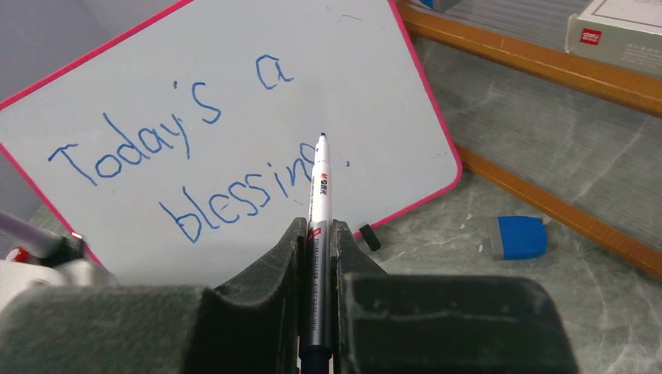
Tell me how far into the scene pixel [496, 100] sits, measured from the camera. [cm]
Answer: 46.5 centimeters.
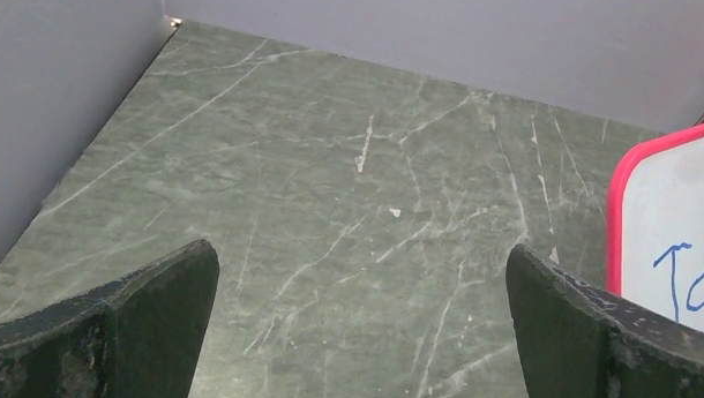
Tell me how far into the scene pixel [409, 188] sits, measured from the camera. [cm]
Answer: 55.8 centimeters.
